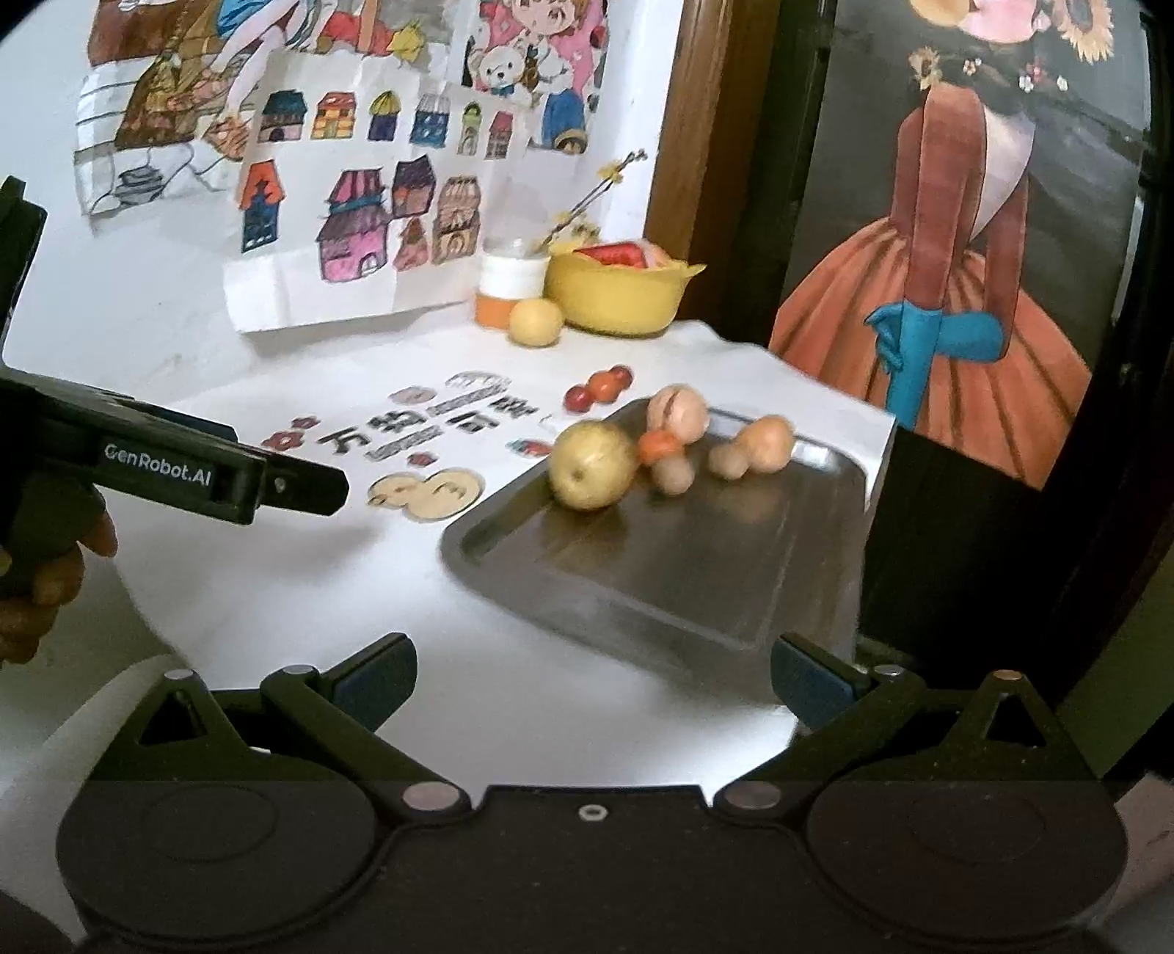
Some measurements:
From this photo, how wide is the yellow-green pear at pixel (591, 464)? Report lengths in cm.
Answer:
It measures about 5.2 centimeters.
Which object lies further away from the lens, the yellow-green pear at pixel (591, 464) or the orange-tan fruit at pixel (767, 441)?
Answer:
The orange-tan fruit lies farther out.
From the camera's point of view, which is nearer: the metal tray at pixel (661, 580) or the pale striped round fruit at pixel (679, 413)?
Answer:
Pretty sure it's the metal tray.
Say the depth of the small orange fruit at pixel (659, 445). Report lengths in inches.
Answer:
Roughly 14.8 inches from the viewpoint.
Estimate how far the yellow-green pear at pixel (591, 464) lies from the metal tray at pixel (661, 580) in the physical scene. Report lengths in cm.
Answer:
7.4 centimeters or so.
